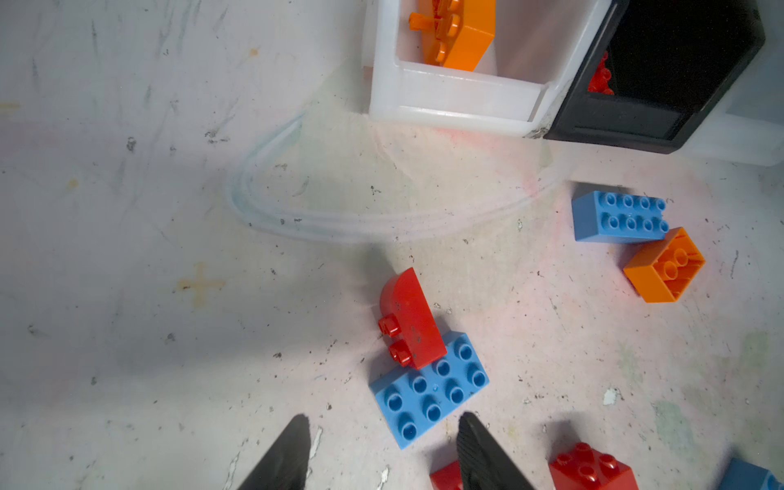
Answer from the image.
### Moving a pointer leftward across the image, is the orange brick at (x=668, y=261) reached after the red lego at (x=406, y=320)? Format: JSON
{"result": "no"}

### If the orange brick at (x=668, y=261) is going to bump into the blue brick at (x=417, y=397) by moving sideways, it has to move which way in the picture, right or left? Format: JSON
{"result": "left"}

